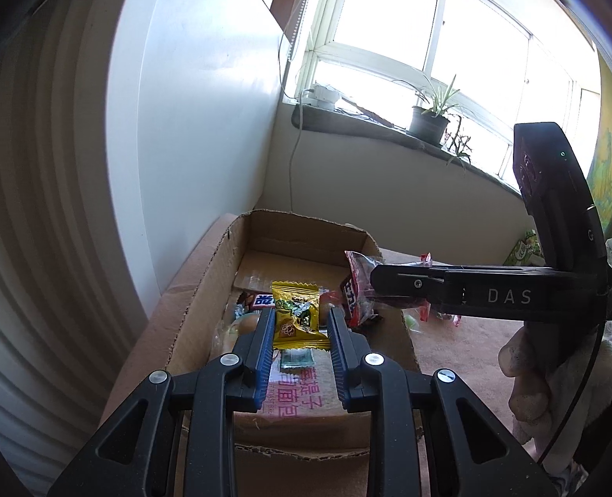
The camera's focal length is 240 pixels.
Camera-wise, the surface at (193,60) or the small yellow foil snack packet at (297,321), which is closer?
It's the small yellow foil snack packet at (297,321).
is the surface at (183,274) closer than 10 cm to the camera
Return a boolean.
False
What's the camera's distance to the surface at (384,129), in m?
It's roughly 0.664 m from the lens.
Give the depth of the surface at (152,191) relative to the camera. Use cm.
Depth: 18.3 cm.
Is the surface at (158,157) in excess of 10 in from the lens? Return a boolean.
False
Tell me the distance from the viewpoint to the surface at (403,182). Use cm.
Estimated at 74.5 cm.
